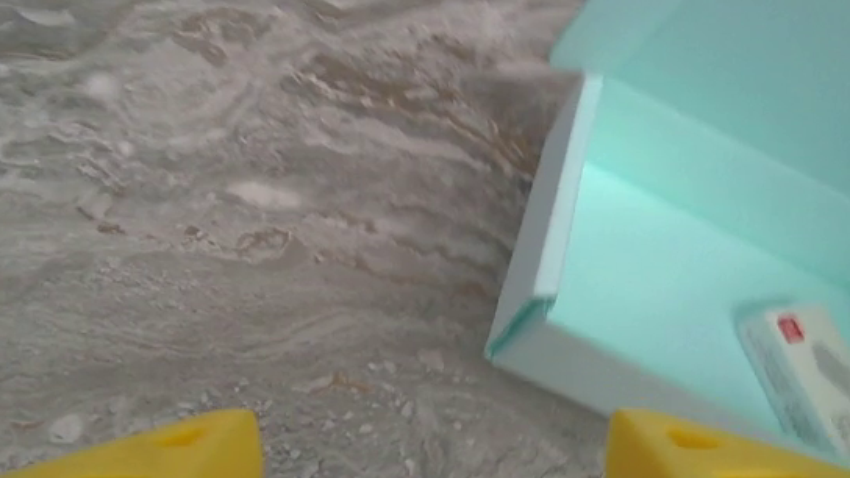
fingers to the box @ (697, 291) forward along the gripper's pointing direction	131 millimeters
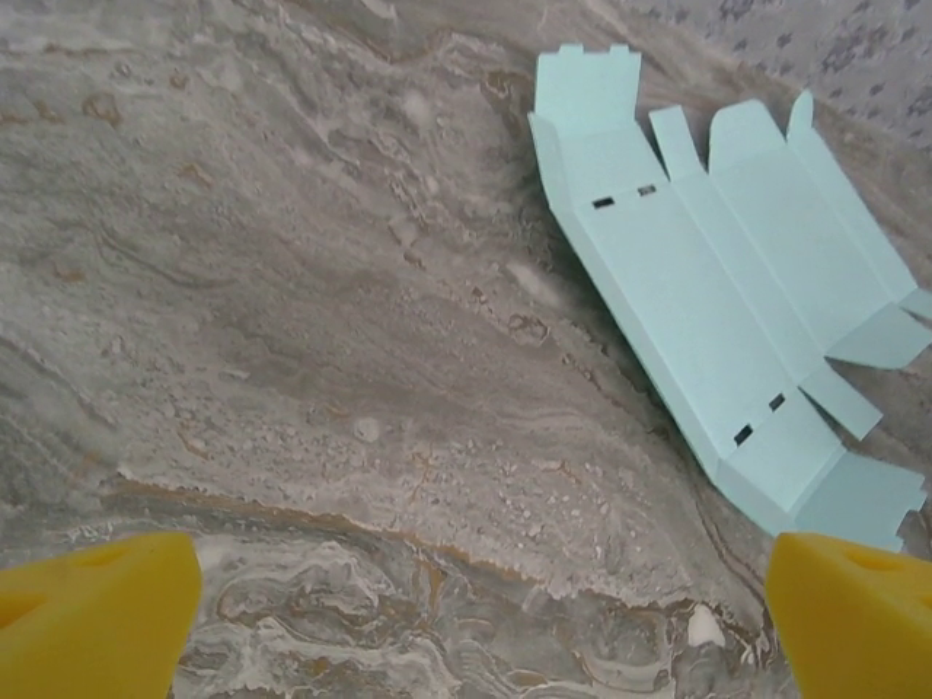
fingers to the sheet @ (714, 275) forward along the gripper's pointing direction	268 millimeters
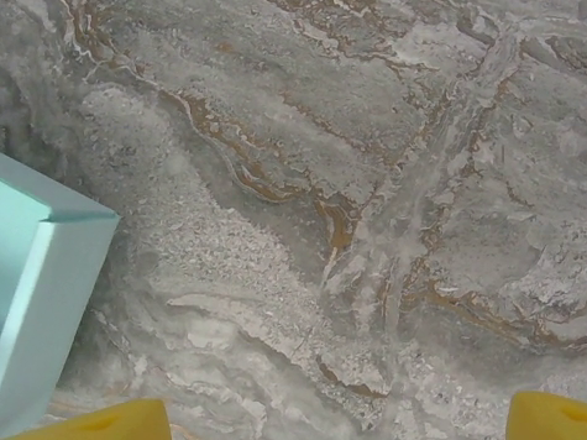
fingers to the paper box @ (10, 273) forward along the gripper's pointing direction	138 millimeters
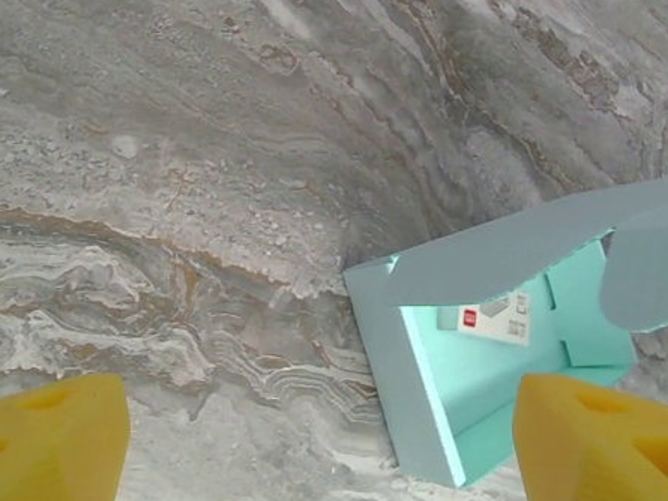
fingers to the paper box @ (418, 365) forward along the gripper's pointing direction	128 millimeters
